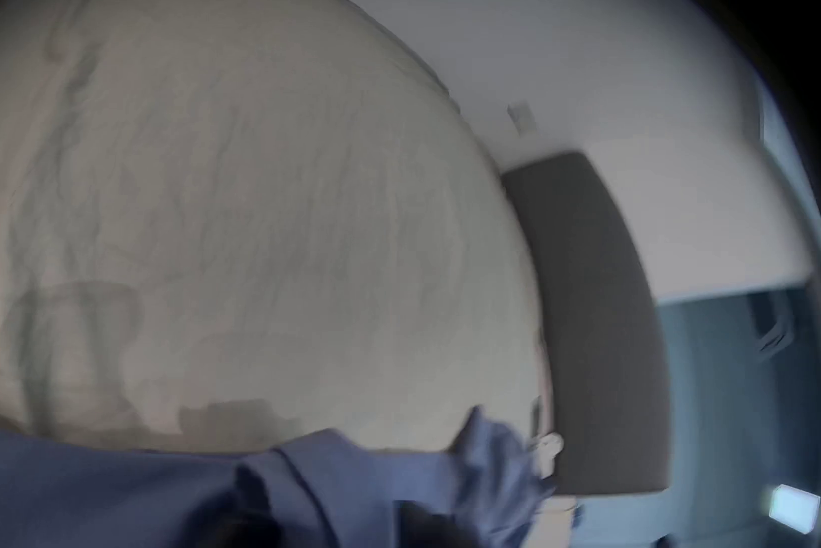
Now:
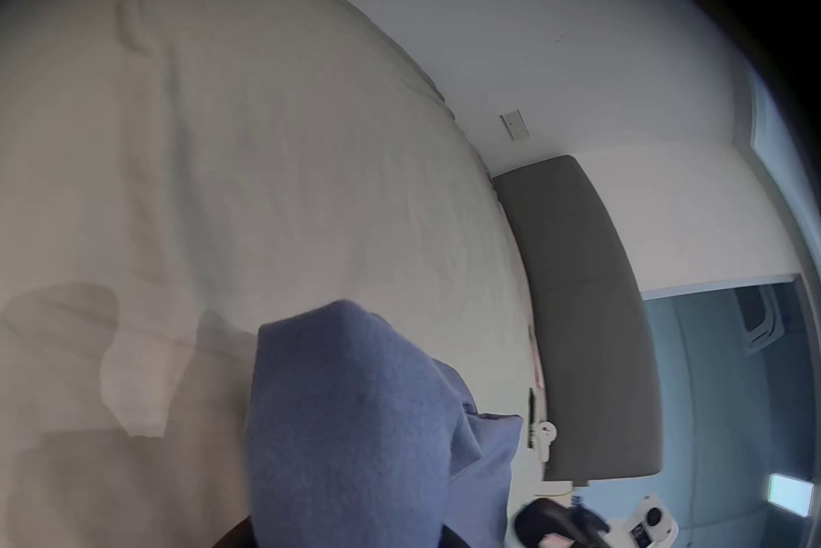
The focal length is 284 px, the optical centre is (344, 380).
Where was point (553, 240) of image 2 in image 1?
[564, 239]
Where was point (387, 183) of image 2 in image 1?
[350, 156]
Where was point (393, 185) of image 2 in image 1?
[359, 159]
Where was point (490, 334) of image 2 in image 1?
[490, 340]
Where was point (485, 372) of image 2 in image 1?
[481, 384]
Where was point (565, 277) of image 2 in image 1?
[576, 278]
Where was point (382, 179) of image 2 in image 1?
[342, 152]
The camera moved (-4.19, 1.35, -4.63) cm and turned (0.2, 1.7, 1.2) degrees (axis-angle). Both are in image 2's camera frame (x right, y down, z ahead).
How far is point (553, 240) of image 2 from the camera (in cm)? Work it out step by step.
Match in image 1: (564, 239)
Lens distortion: too large to triangulate
Depth ≈ 91.2 cm
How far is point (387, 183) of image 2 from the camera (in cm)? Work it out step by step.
Match in image 1: (350, 156)
Lens distortion: too large to triangulate
Depth ≈ 21.1 cm
